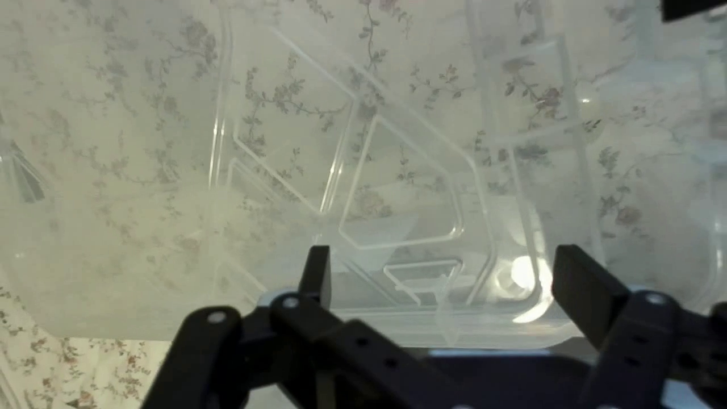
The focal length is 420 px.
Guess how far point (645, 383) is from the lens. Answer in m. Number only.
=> 0.076
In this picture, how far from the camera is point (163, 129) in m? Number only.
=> 0.648
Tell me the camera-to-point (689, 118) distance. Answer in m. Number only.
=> 0.363
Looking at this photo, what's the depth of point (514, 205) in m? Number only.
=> 0.462
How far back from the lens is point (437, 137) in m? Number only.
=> 0.478
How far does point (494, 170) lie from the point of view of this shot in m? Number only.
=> 0.461
